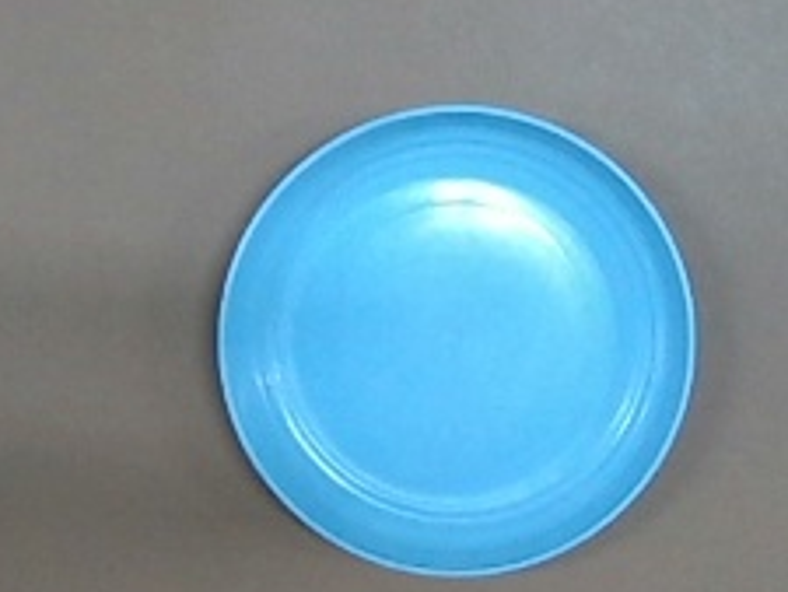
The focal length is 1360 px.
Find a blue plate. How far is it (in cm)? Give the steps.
Position in the image: (457, 303)
Edges: (290, 507), (625, 173)
Apparent size = √((625 − 290)² + (507 − 173)²) = 473 px
Real size ≈ 19.8 cm
Distance from the camera = focal length × real size / apparent size = 1360 × 19.8 / 473 = 56.9 cm
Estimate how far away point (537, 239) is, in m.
0.573
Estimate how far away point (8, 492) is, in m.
0.599
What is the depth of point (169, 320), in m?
0.588
